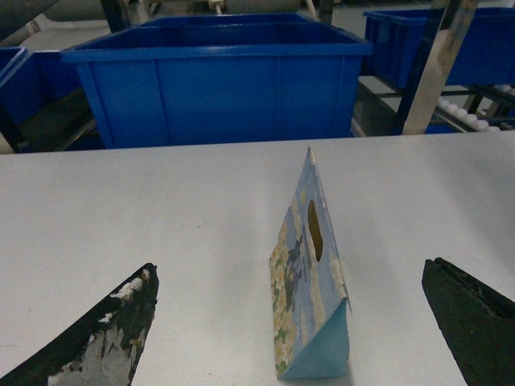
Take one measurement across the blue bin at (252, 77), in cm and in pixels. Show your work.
Actual span: about 44.0 cm
Opposite edges: (82, 85), (360, 72)
Apparent span = sqrt((360 - 82)^2 + (85 - 72)^2) = 278 px
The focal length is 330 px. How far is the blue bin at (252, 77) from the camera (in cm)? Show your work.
Distance = focal length * actual span / apparent span = 330 * 44.0 / 278 = 52.2 cm
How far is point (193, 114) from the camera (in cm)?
53.5
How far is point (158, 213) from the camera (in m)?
0.397
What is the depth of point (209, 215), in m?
0.394
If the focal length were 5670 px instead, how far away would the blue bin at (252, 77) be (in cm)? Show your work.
Distance = focal length * actual span / apparent span = 5670 * 44.0 / 278 = 897.4 cm
